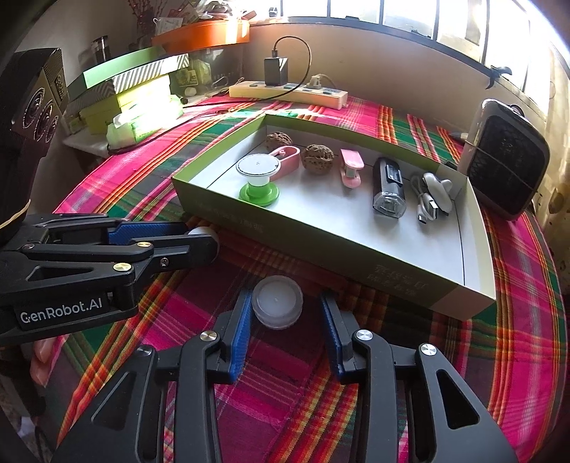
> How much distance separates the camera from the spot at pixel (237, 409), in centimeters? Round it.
9 cm.
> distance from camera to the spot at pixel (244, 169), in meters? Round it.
0.15 m.
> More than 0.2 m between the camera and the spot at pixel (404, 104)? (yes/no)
Yes.
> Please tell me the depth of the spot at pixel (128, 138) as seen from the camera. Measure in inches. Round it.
10 in.
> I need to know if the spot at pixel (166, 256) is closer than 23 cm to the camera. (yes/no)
Yes.
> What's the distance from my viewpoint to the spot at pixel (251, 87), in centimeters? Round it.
38 cm.
